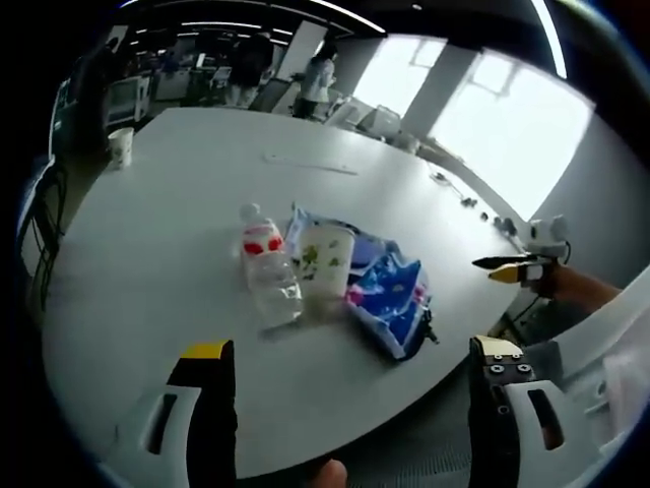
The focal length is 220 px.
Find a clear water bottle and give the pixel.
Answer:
[268, 266]

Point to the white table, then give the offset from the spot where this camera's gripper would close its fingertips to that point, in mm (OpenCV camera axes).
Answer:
[163,254], offset (-239, -46, 85)

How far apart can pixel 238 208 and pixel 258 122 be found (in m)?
0.603

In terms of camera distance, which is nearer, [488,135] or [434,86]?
[488,135]

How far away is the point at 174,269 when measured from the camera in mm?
206

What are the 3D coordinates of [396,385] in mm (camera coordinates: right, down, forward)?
(63, 167, 225)

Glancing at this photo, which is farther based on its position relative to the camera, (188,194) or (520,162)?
(520,162)

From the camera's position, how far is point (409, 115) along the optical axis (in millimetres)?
2717

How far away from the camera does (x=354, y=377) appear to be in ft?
0.712

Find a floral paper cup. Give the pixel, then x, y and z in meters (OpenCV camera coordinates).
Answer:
[327, 261], at (-0.020, 0.012, 0.241)

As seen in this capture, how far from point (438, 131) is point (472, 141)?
0.545 m

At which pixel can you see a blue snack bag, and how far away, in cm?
(391,295), 27.5 cm

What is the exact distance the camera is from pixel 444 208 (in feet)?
2.655

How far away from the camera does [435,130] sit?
8.062ft

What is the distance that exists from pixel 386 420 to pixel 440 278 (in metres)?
0.321

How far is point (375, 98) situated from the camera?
3302 mm

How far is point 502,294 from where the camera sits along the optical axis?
52.5 centimetres

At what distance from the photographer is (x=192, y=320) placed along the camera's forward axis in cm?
18.1

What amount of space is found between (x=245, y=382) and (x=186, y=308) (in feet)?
0.343

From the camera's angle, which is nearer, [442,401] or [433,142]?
[442,401]

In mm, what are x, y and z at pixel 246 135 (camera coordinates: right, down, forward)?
(-318, -367, 564)
